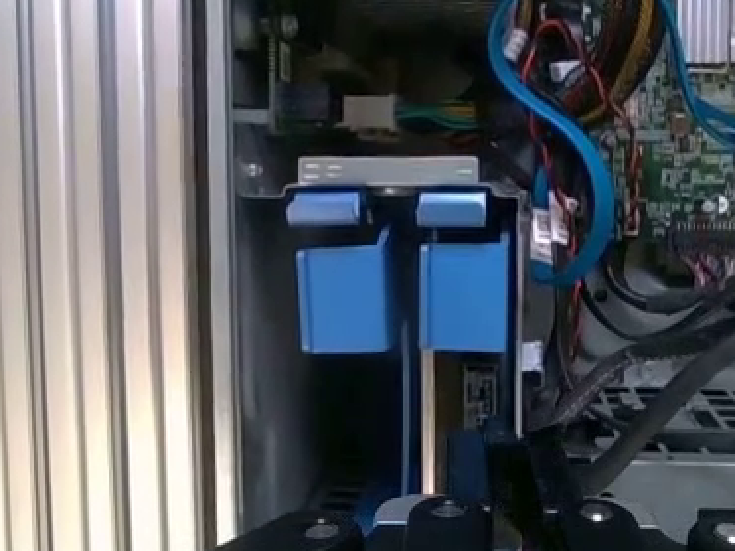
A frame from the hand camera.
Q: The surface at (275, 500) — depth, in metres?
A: 0.236 metres
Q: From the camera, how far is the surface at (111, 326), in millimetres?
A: 373 millimetres
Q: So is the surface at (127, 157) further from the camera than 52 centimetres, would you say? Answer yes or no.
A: no
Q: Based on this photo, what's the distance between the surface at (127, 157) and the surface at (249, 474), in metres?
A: 0.203 metres
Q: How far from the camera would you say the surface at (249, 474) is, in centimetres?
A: 20.8 centimetres
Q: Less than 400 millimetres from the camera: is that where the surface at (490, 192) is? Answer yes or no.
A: yes
